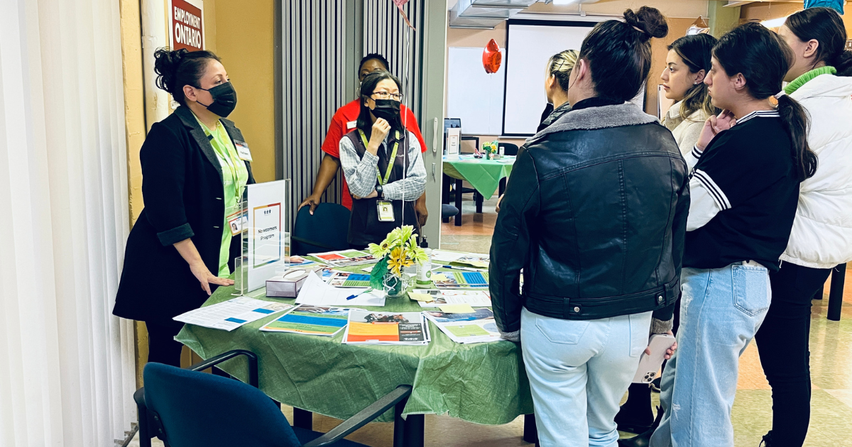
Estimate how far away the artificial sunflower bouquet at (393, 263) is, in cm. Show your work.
Opposite edges: (397, 227), (397, 294)
Physical size ≈ 23.2 cm
Apparent size = 294 − 227 = 67 px
Focal length ≈ 610 px
Distance from the camera = focal length × physical size / apparent size = 610 × 23.2 / 67 = 211.2 cm
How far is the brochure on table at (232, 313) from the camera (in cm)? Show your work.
Opposite edges: (173, 318), (292, 306)
Physical size ≈ 38.2 cm
Apparent size = √((292 − 173)² + (318 − 306)²) = 120 px
Distance from the camera = focal length × physical size / apparent size = 610 × 38.2 / 120 = 194.2 cm
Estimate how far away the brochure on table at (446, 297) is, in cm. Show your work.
Opposite edges: (410, 297), (490, 298)
Physical size ≈ 28.3 cm
Apparent size = √((490 − 410)² + (298 − 297)²) = 80 px
Distance from the camera = focal length × physical size / apparent size = 610 × 28.3 / 80 = 215.8 cm
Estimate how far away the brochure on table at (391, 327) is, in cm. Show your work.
Opposite edges: (344, 332), (429, 335)
Physical size ≈ 25.3 cm
Apparent size = √((429 − 344)² + (335 − 332)²) = 85 px
Distance from the camera = focal length × physical size / apparent size = 610 × 25.3 / 85 = 181.6 cm
